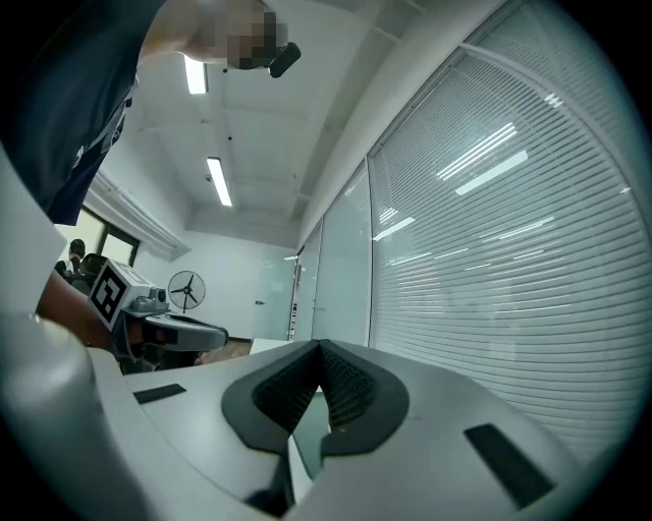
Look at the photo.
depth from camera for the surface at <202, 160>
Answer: The camera is 189.5 cm from the surface at <202, 160>.
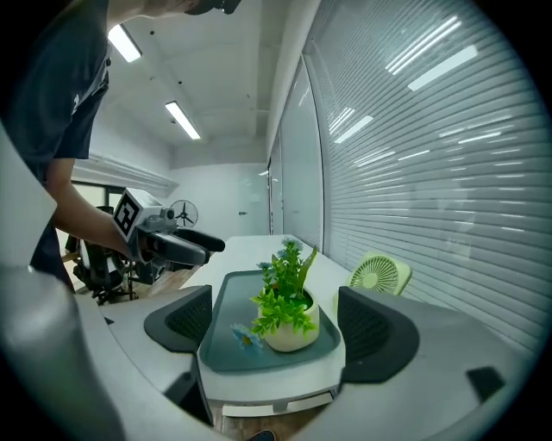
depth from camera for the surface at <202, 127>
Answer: The camera is 246.6 cm from the surface at <202, 127>.
